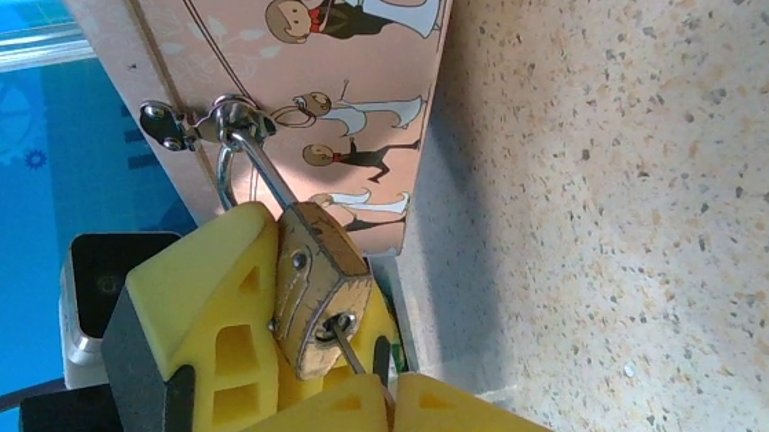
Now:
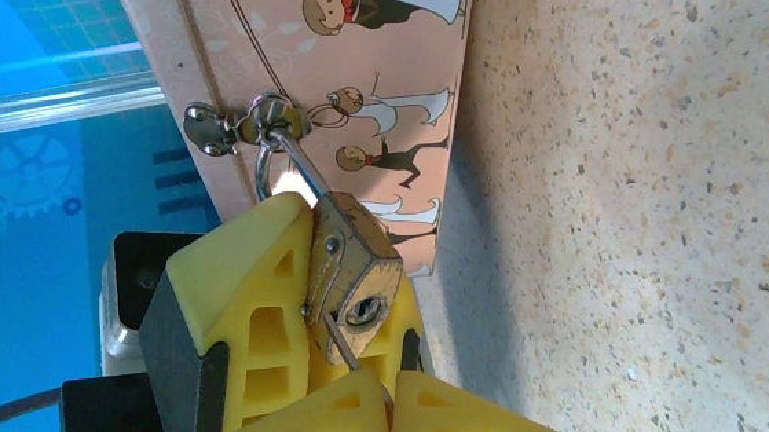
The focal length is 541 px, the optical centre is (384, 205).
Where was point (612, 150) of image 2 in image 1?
[624, 139]
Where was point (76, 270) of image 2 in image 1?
[42, 226]
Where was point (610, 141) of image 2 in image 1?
[622, 128]
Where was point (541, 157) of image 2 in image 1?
[540, 136]
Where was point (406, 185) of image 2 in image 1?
moved
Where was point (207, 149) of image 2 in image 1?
moved
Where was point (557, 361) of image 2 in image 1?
[546, 346]
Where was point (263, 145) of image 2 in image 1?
moved
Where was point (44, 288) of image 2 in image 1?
[9, 244]
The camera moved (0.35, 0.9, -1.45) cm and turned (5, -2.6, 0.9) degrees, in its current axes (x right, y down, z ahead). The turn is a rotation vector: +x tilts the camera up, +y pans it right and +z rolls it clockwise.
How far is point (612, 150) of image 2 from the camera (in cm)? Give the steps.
Same point in image 1: (624, 139)
Lens distortion: small
Without the rotation = (624, 139) rotated by (-5, 2.6, -0.9) degrees = (651, 182)
Parallax in x = 651 - 612 = 39 px
Pixels from centre = 651 - 384 = 267 px
Depth = (focal length · move right - pixels from centre · move ahead) / parallax = (541 · 0.35 - 267 · (-1.45)) / 39 = (189.35 - (-387.15)) / 39 = 576.5 / 39 = 14.8 cm
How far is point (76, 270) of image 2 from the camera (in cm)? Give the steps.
Same point in image 1: (42, 226)
Lens distortion: small
Without the rotation = (42, 226) rotated by (-5, 2.6, -0.9) degrees = (74, 277)
Parallax in y = 277 - 270 = 7 px, too small to triangulate
Depth ≈ 77.9 cm
